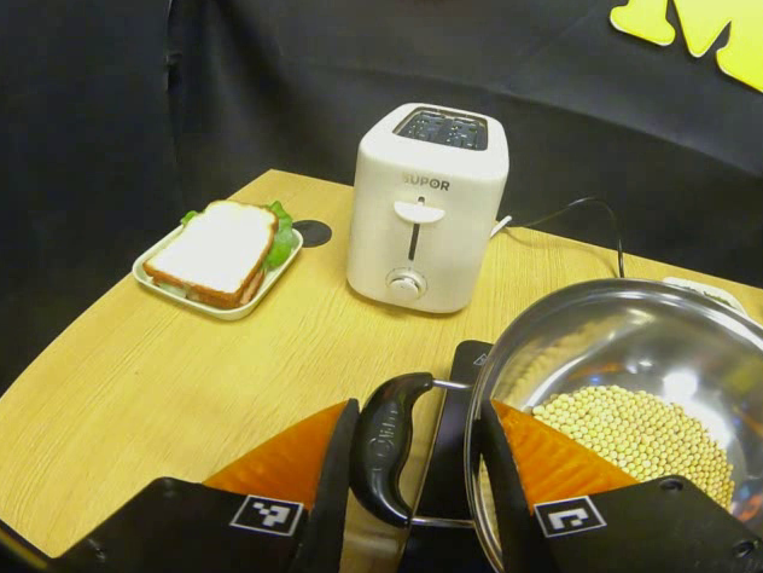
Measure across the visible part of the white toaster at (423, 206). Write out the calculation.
True span: about 10.6 cm
Opposite edges: (354, 193), (494, 221)
Span in the image = sqrt((494 - 354)^2 + (221 - 193)^2) = 143 px
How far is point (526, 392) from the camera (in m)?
0.20
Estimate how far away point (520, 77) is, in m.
0.49
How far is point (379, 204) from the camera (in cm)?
27.6
